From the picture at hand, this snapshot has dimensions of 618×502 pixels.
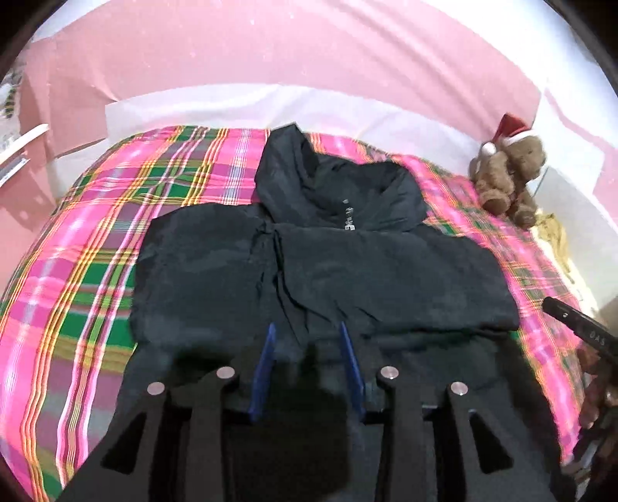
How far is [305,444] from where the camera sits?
0.424 feet

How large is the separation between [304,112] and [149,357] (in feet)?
2.362

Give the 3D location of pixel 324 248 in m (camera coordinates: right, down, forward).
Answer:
(0.018, -0.016, 0.224)

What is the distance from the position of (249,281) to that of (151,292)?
0.088 metres

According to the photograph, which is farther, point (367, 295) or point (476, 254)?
point (476, 254)

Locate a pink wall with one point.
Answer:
(309, 50)

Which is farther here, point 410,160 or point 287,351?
point 410,160

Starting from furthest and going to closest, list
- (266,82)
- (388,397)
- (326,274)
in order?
(266,82)
(326,274)
(388,397)

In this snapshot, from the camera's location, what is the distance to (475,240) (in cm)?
47.0

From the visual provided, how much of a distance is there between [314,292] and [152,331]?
139 mm

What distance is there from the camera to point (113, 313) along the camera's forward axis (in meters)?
0.190

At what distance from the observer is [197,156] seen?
0.443 metres

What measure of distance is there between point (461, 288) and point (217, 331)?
0.829 feet

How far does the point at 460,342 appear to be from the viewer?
21.4 centimetres

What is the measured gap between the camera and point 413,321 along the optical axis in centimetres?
18.4

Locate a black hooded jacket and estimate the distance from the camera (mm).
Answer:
(328, 263), 213 mm

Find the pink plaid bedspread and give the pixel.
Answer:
(77, 270)

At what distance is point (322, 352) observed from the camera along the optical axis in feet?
0.584

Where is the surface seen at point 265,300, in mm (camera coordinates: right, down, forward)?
(-33, 29, 195)

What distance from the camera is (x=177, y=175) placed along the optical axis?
1.275 ft
